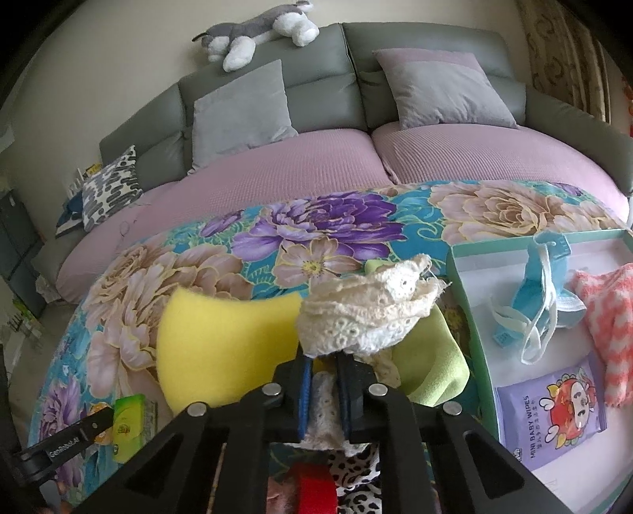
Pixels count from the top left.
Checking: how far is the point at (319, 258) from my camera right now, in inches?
Estimated at 9.3 in.
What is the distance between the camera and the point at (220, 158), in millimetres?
Roughly 677 mm from the viewpoint.
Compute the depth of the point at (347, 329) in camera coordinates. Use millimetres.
98 mm.
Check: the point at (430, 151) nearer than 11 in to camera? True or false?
False
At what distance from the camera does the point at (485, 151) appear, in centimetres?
Depth: 36.5 cm.
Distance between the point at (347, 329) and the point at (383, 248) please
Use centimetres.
Somewhere around 14.6 cm.
